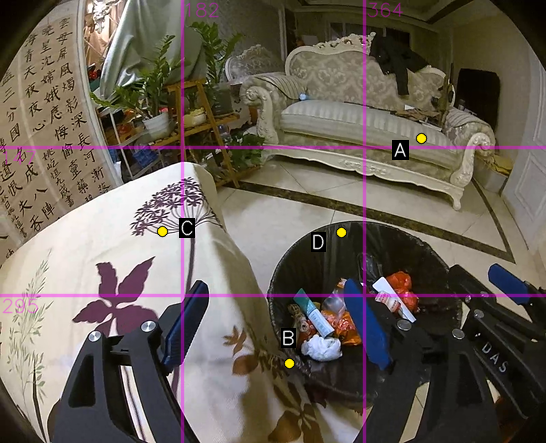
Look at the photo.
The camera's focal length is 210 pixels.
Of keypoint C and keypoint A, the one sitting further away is keypoint A.
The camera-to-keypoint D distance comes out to 32.6cm.
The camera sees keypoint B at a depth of 21.2cm.
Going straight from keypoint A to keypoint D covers 117.7cm.
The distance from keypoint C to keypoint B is 21.6cm.
